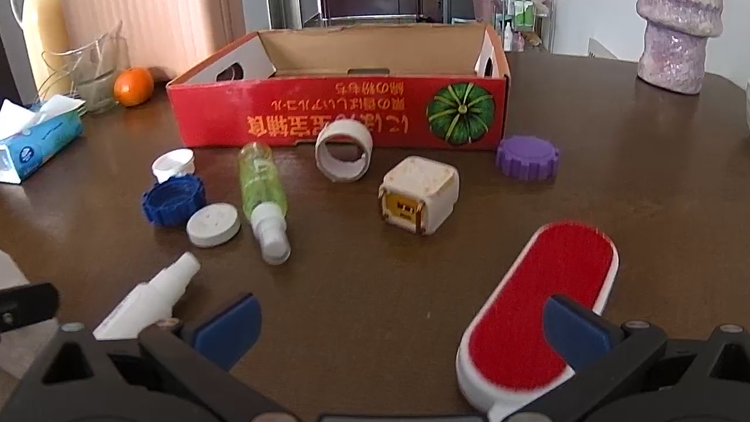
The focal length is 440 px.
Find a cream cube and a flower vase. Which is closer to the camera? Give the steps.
Cream cube: pixel (420, 190), depth ≈ 28.0 cm
Flower vase: pixel (680, 2), depth ≈ 45.8 cm
Depths: 28.0 < 45.8
Answer: cream cube
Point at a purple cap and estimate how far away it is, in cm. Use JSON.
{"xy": [527, 158], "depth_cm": 34.3}
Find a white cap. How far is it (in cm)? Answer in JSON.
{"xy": [267, 219], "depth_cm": 27.2}
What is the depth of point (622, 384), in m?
0.065
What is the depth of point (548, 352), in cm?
17.7
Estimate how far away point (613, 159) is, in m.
0.372
